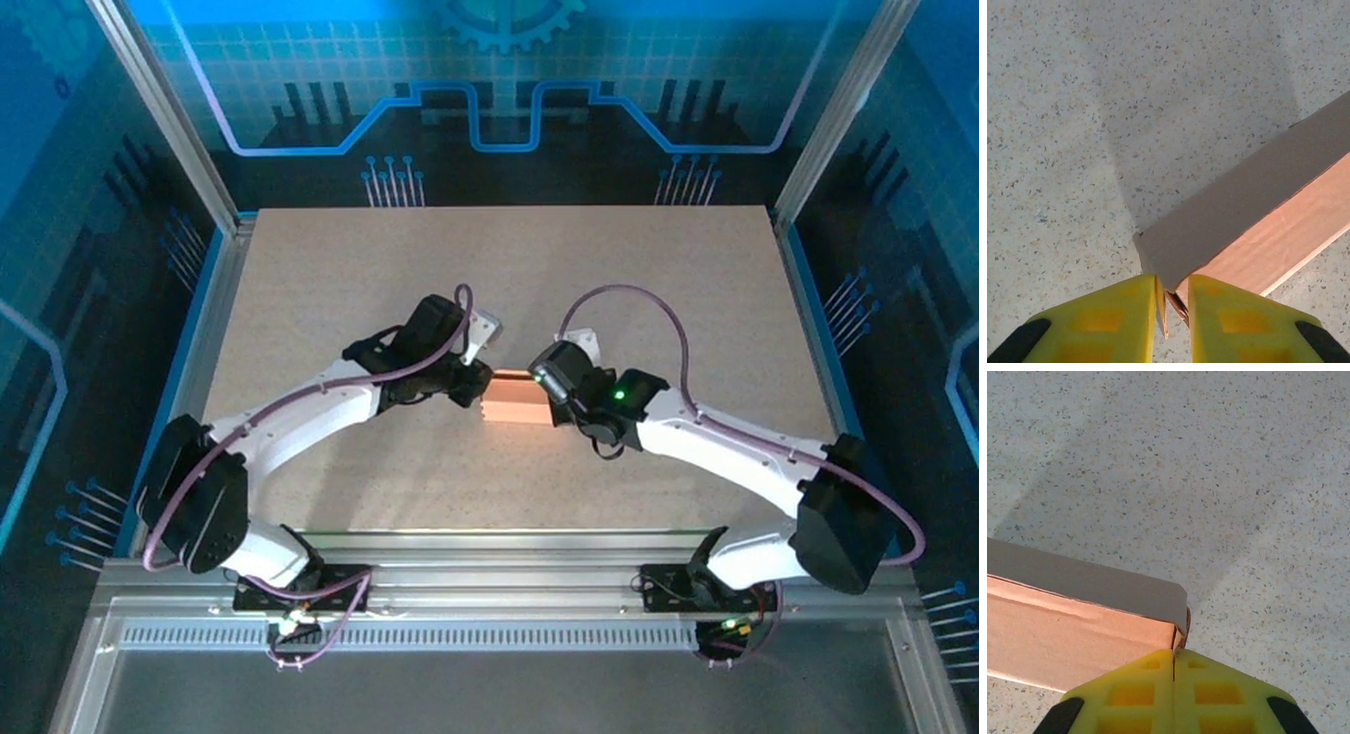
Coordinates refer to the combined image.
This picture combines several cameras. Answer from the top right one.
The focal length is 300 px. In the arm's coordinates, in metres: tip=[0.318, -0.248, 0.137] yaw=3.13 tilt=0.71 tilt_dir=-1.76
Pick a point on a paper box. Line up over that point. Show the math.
Paper box: pixel (1290, 204)
Where the gripper would land: (1148, 266)
Gap right in the image ≈ 0.050 m
Gap up in the image ≈ 0.030 m
Image right, in the arm's axes = (cos(yaw), sin(yaw)) = (cos(3.13), sin(3.13)) = (-1.000, 0.012)
Image up, in the arm's axes = (-sin(yaw), cos(yaw)) = (-0.012, -1.000)
Move = gap right * image right + gap up * image up = 0.050 * (-1.000, 0.012) + 0.030 * (-0.012, -1.000) = (-0.050, -0.029) m
Goal = tip + move = (0.318, -0.248) + (-0.050, -0.029) = (0.268, -0.277) m
Length of the move = sqrt((-0.050)^2 + (-0.029)^2) = 0.058 m
Lined up already (within 0.02 m)? 0.058 >= 0.02, so no
